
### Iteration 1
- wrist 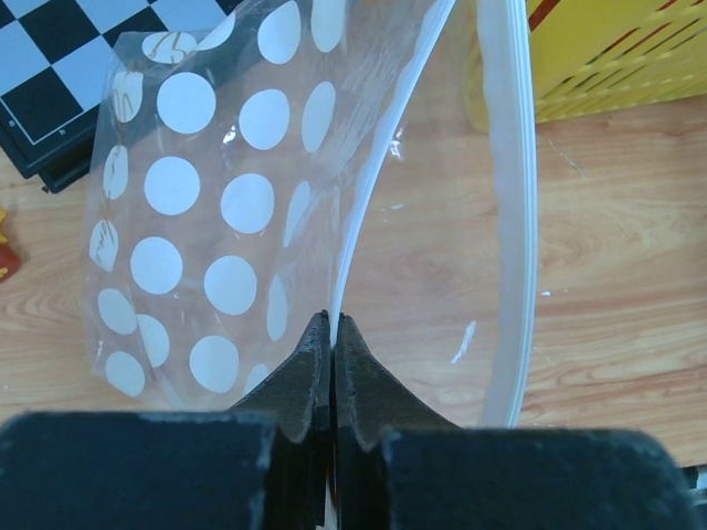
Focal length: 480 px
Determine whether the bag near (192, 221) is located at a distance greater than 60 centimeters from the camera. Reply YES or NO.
NO
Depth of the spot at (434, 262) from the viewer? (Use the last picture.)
~34.2 centimeters

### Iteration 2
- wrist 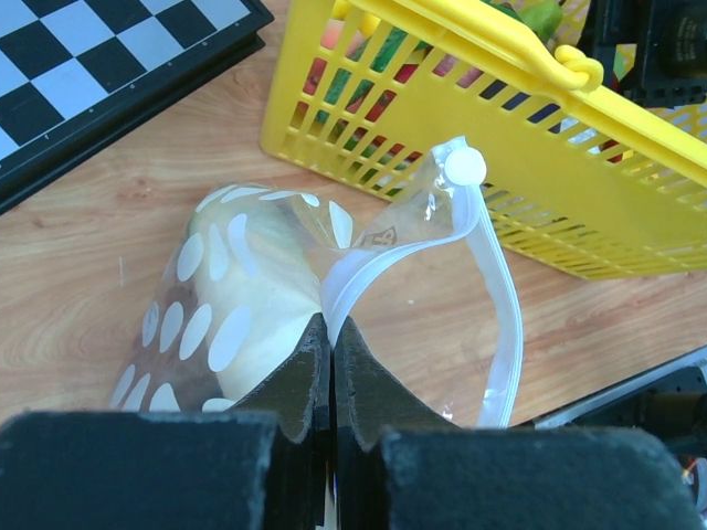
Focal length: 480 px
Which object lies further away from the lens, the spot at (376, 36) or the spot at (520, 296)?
the spot at (520, 296)
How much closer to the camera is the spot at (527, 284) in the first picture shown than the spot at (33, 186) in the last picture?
20.7 centimeters
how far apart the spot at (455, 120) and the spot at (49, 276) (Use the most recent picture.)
~29.7 centimeters

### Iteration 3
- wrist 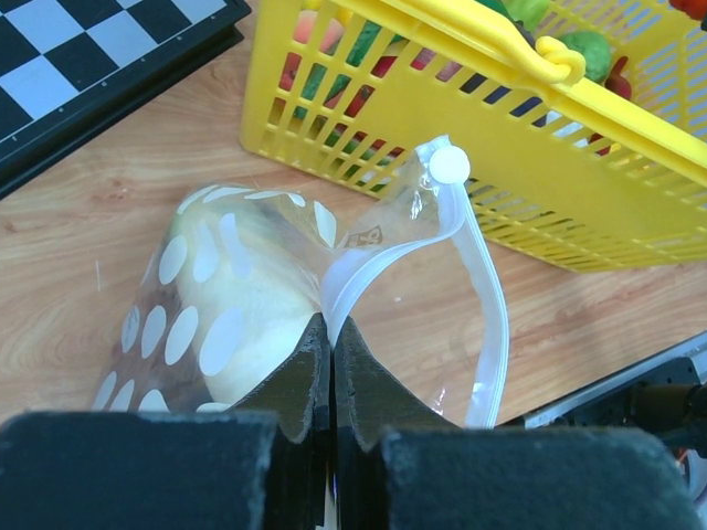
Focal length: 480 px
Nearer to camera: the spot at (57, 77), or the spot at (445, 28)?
the spot at (445, 28)
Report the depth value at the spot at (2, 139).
~30.1 centimeters
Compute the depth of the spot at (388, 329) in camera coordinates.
~42.3 centimeters

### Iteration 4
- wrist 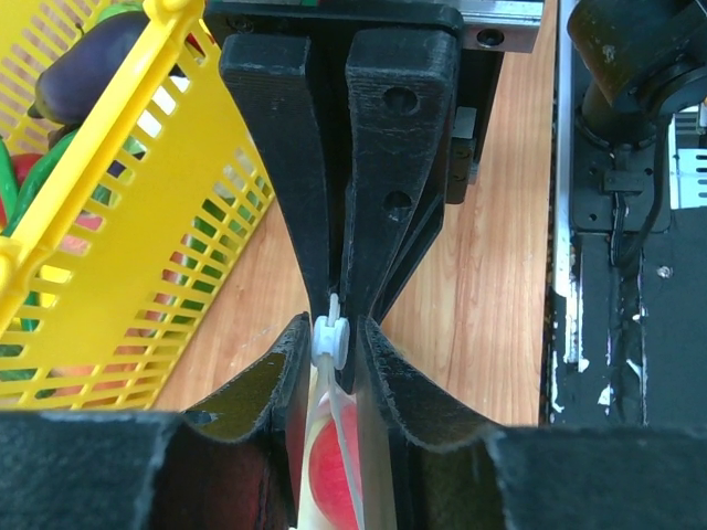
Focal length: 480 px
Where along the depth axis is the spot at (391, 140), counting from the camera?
~11.4 centimeters
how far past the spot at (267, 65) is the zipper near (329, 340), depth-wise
~4.8 centimeters
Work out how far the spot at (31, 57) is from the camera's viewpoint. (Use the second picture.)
~32.4 centimeters
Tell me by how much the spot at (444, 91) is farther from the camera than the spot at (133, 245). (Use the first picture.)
~8.1 centimeters
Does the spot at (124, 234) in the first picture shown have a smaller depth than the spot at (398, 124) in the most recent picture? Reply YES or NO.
NO
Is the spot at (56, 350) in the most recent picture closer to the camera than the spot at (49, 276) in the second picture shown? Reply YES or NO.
YES
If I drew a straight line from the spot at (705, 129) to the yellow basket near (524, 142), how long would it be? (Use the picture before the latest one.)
~28.6 centimeters
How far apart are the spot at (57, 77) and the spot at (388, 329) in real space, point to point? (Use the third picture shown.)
~31.7 centimeters
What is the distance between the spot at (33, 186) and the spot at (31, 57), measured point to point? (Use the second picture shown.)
~8.9 centimeters
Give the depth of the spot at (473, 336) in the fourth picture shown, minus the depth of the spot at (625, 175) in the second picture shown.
8.8 centimeters
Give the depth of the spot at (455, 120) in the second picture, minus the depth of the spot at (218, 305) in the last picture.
-14.7 centimeters
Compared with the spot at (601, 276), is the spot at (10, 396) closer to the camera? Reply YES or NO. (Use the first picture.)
YES
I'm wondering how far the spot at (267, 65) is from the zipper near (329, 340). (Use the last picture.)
~8.5 centimeters
